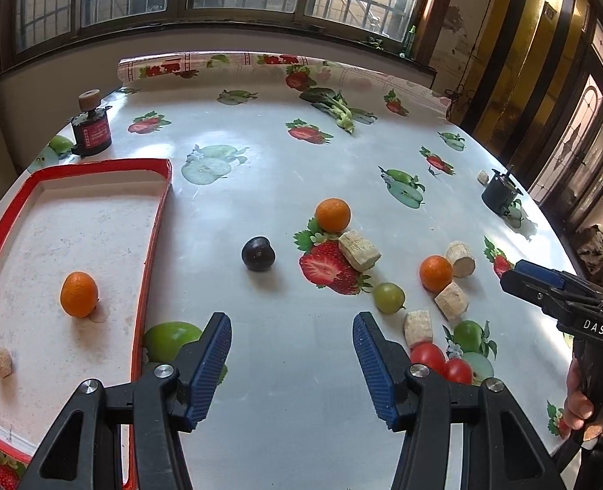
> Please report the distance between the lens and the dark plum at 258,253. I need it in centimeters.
Its depth is about 21 centimeters.
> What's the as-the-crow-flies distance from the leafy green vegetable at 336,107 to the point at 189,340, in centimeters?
roughly 48 centimeters
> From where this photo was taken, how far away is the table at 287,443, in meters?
0.14 meters or so.
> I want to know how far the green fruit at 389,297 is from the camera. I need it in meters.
I'd estimate 0.21 meters.
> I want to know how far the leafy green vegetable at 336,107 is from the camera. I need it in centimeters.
The leafy green vegetable at 336,107 sits about 48 centimeters away.
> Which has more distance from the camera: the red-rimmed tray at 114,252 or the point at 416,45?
My answer is the point at 416,45.
